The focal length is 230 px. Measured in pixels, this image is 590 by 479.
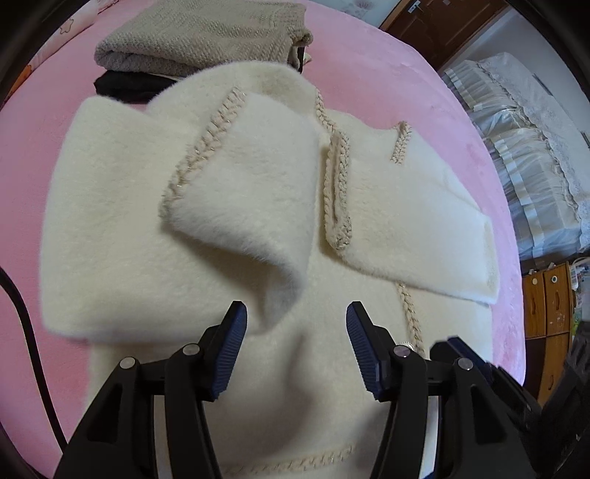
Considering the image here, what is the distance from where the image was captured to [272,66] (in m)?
0.160

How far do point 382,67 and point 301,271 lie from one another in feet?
1.914

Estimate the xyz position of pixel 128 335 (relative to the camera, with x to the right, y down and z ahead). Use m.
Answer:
(-0.104, 0.054, 0.108)

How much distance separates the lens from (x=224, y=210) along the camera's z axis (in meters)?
0.111

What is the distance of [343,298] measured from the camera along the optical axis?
0.561ft

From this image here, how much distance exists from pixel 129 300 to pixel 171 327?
0.104ft

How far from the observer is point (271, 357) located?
0.456 ft

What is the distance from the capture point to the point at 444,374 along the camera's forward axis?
6.2cm

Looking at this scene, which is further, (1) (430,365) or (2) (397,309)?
(2) (397,309)

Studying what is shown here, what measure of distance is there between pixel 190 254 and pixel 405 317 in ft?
0.617

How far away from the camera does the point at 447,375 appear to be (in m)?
0.061

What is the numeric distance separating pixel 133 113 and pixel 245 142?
11.3 cm

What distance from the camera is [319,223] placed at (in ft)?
0.598

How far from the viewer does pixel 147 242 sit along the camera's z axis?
12.4 cm

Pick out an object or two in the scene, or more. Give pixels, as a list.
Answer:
- black garment [125, 83]
- white cover [524, 155]
- wooden cabinet [549, 302]
- folded beige knit sweater [203, 37]

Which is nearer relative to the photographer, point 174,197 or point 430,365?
point 430,365

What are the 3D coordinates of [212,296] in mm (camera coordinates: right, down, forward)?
(-51, 29, 134)

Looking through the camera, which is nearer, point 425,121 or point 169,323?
point 169,323
